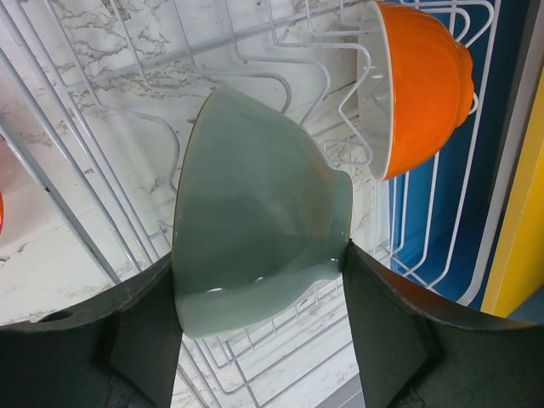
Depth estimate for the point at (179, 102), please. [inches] 9.2
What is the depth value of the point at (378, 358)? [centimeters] 9.6
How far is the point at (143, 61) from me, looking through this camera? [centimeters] 21.1
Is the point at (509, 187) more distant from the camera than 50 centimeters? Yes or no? no
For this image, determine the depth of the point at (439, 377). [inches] 2.5
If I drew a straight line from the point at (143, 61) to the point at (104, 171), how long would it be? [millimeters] 78
